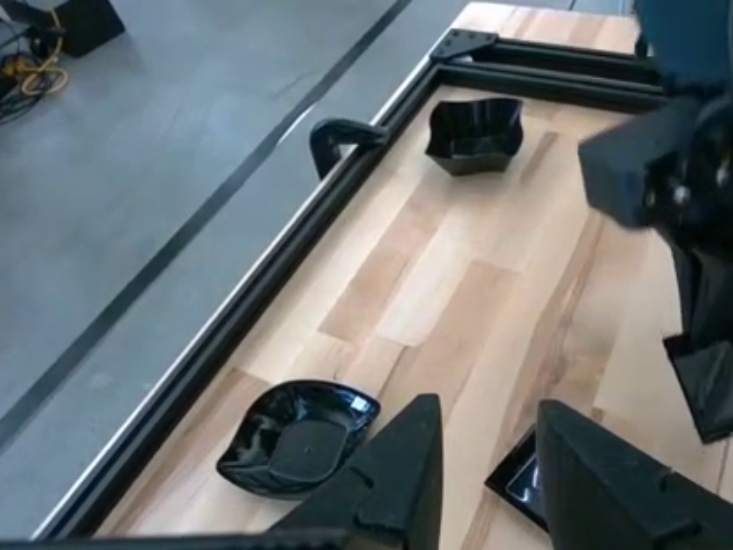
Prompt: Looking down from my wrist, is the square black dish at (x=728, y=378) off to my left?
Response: No.

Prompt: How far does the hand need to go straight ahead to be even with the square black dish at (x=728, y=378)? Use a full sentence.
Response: Projected onto the approach axis, the distance from the fingertips to the square black dish at (x=728, y=378) comes to 0.184 m.

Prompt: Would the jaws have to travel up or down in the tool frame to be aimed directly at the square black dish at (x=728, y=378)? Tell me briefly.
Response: It's down in the gripper's frame.

